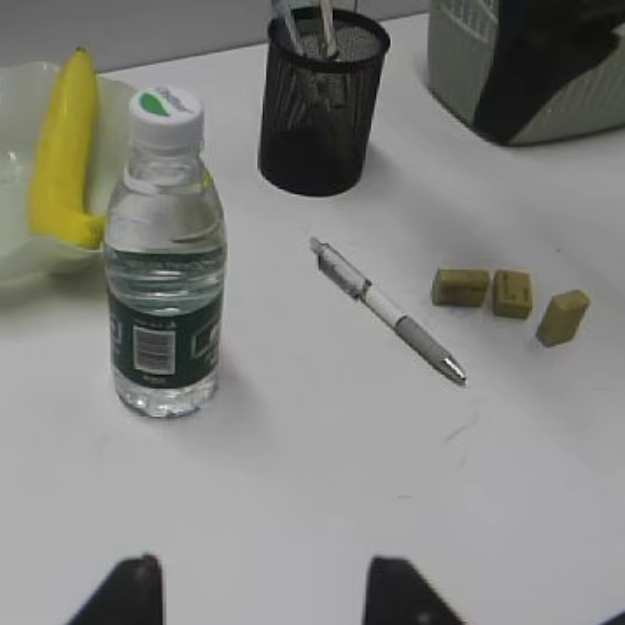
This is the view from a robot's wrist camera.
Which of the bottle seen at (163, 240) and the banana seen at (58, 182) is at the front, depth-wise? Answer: The bottle, I think.
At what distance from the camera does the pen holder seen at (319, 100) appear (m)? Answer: Its depth is about 0.567m.
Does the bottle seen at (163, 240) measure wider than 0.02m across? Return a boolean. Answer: True
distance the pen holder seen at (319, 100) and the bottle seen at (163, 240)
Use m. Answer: Around 0.237m.
